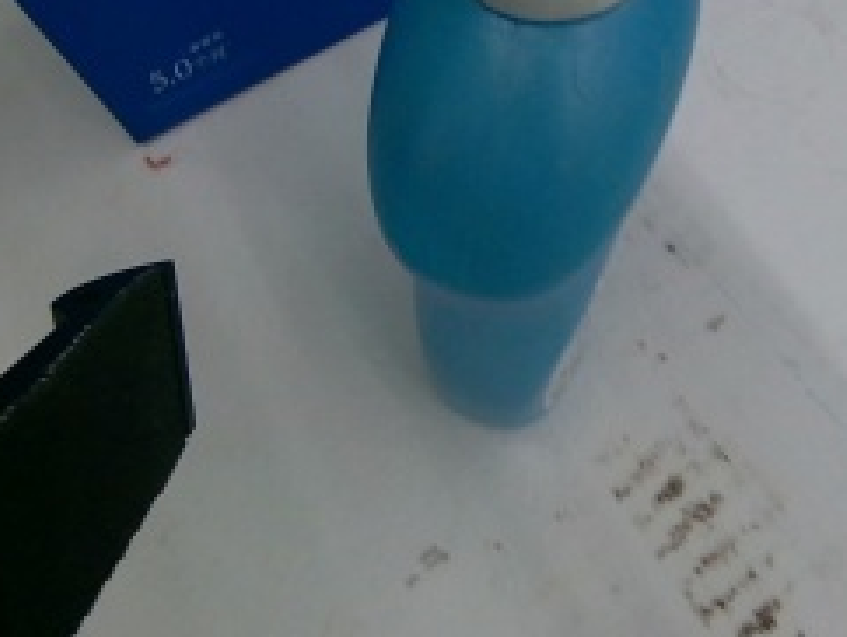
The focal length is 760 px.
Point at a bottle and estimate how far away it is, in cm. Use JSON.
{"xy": [523, 131], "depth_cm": 11.7}
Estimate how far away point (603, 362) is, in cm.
26.7
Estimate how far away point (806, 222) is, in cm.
28.2
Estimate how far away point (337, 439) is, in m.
0.26
